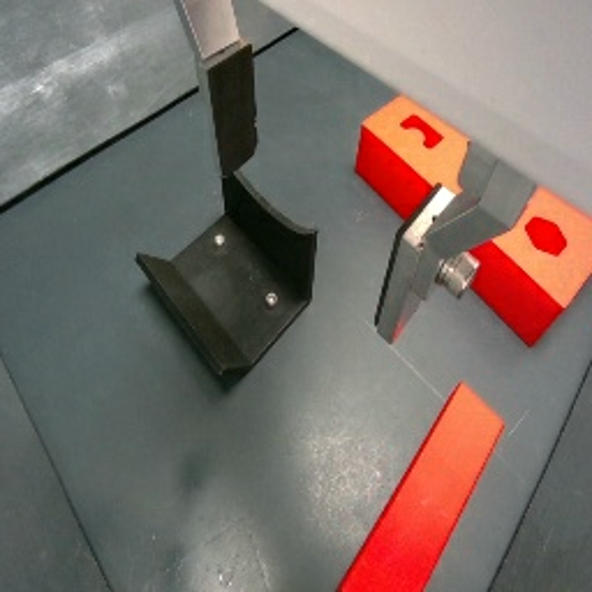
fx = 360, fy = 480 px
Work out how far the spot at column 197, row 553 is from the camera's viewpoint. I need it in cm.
24.9
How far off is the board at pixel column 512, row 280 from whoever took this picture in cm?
31.4
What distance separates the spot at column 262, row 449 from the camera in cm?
28.1
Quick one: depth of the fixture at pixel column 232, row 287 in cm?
33.9
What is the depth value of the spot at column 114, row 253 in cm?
36.4
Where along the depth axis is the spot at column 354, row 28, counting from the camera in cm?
7.8
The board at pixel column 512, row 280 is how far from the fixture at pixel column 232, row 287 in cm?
25.0
